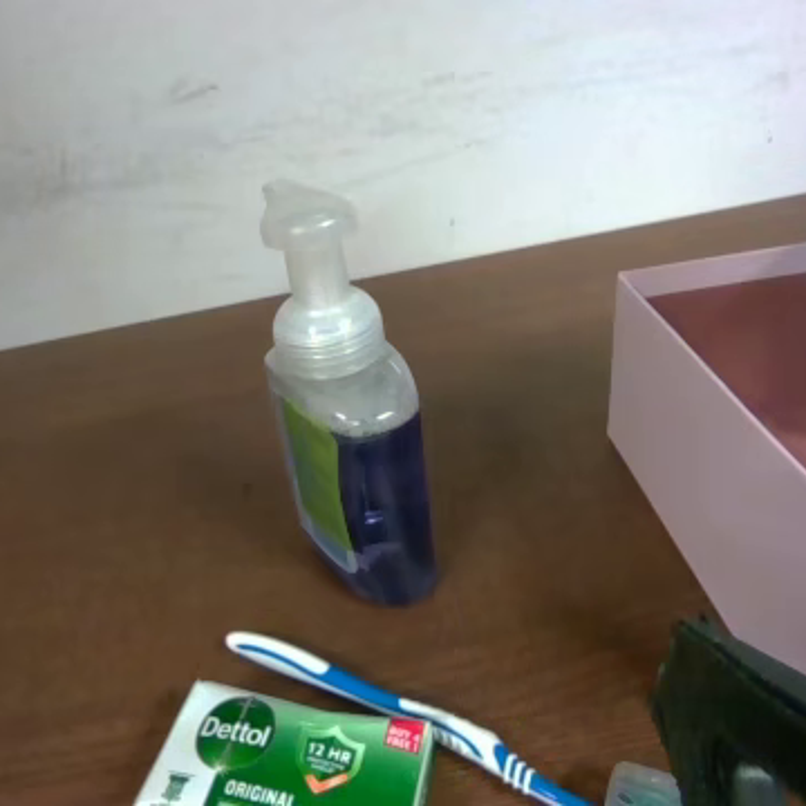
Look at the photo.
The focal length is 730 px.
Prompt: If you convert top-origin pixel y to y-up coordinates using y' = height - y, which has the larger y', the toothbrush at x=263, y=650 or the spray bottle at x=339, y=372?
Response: the spray bottle

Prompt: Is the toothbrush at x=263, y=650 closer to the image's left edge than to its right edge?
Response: yes

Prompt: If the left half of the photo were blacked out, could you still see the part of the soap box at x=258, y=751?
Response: no

